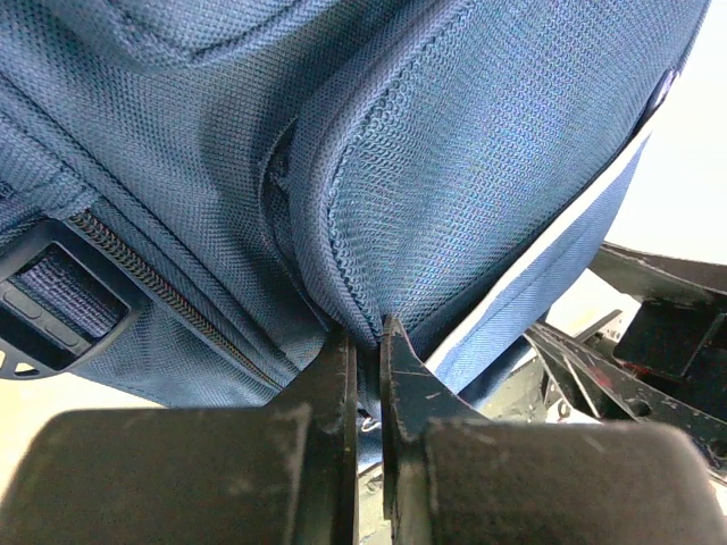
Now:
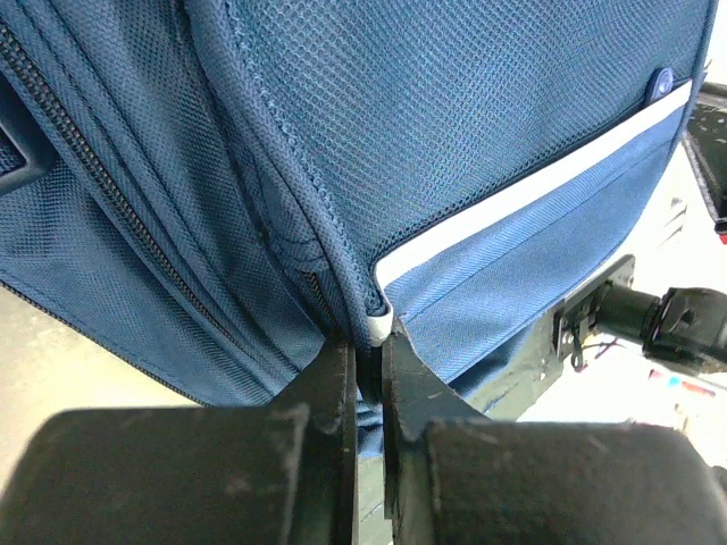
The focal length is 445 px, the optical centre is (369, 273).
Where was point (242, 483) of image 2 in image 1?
on the gripper
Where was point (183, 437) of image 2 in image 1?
on the gripper
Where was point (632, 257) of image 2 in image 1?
[620, 312]
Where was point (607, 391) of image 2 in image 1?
hidden
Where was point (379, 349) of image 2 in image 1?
on the gripper
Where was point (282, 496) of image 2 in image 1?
on the gripper
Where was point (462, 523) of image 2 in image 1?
on the gripper
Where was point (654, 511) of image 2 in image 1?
on the gripper
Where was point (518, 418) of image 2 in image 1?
on the gripper
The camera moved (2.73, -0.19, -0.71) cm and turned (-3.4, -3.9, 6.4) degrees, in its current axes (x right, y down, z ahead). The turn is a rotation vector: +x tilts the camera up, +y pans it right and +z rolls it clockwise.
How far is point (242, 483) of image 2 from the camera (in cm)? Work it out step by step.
Same point in image 1: it moves with the camera, so can't triangulate
Estimated depth ≈ 3.1 cm
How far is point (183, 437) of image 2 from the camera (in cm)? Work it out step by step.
Same point in image 1: it moves with the camera, so can't triangulate
Estimated depth ≈ 3.3 cm
